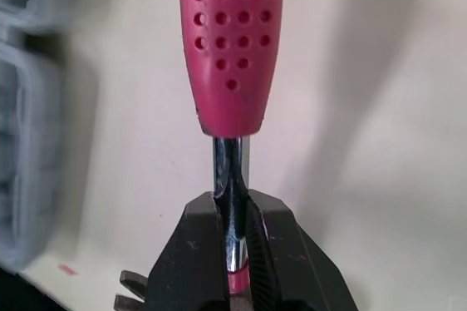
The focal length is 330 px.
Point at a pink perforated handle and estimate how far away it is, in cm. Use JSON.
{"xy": [231, 12], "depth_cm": 6.6}
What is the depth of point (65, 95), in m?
0.151
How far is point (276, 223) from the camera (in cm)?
7.5
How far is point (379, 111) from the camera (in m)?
0.095
